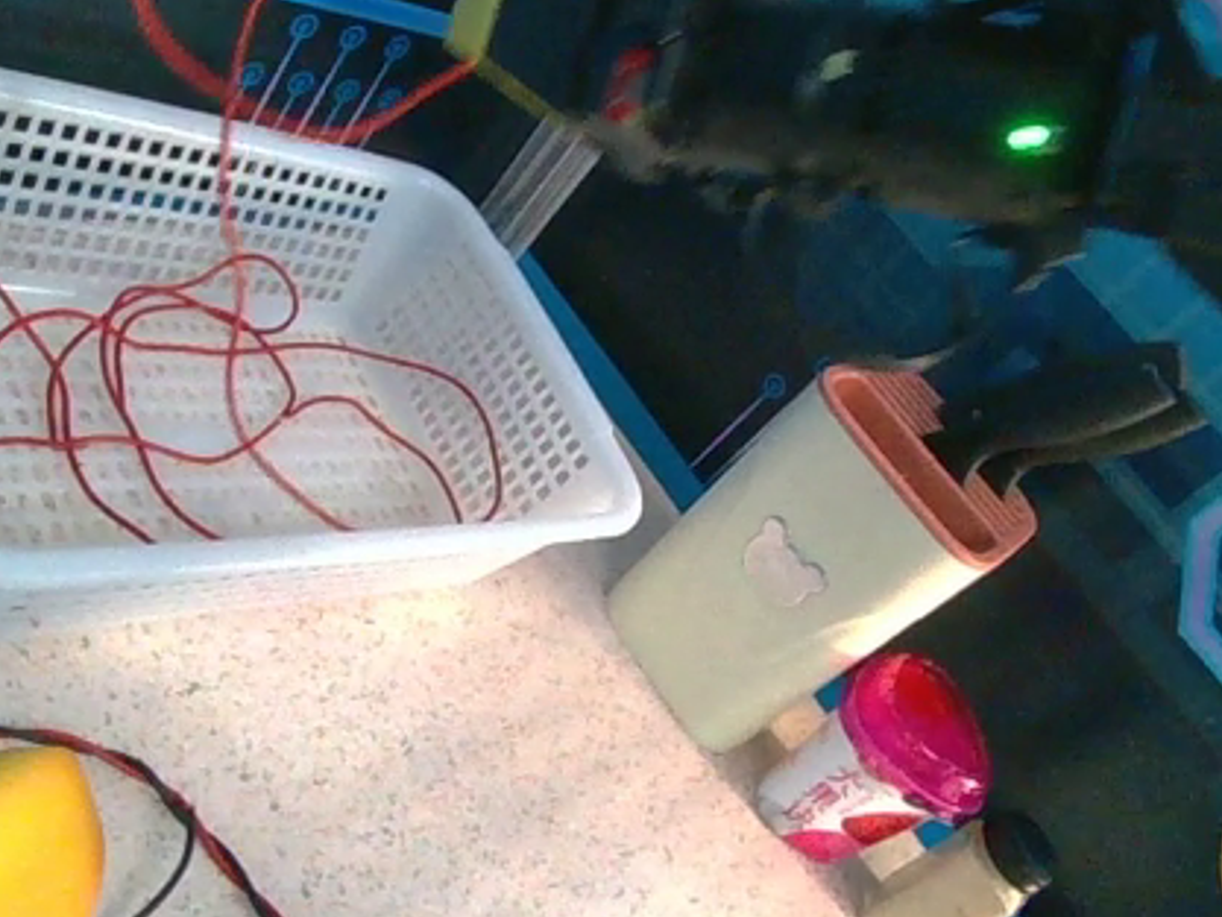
Q: Would swinging the camera right bring the pink cup closer to the middle of the image?
A: yes
Q: To drag the pink cup away from the centre of the photo, which way should it be pulled, right or left?
A: right
